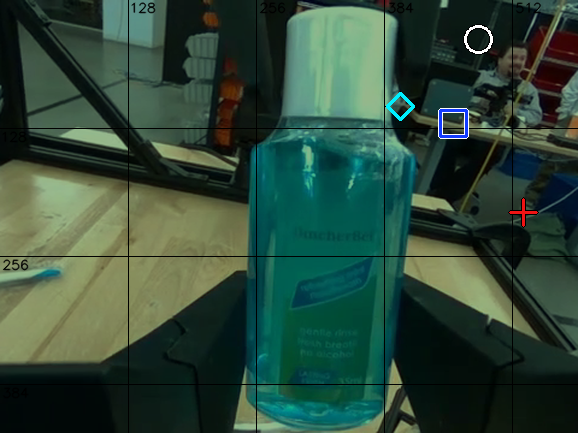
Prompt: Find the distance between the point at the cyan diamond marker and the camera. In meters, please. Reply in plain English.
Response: Roughly 2.10 metres from the viewpoint.

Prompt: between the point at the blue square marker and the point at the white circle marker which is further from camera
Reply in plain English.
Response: The point at the white circle marker is the more distant one.

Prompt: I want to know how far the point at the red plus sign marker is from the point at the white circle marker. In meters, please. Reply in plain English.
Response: About 1.98 metres, straight-line.

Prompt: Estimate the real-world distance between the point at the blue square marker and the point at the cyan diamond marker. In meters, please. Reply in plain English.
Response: Looks like 0.29 metres.

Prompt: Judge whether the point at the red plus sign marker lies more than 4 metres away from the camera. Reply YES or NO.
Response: NO

